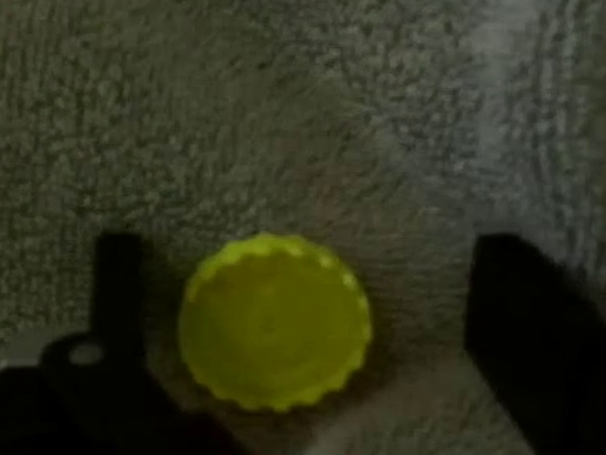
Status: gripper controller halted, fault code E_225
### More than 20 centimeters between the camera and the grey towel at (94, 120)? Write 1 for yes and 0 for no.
0

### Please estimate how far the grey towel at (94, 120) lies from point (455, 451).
It comes to 7.6 centimeters.

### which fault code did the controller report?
E_225

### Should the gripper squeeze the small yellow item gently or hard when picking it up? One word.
Gently

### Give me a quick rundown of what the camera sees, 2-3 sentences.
A round yellow bottle cap with a ridged rim lies on a greyish, towel-like fabric. Dark gripper fingers show at the lower left and right, on either side of it. The image is dim and a bit blurry.

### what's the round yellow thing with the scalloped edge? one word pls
Cap

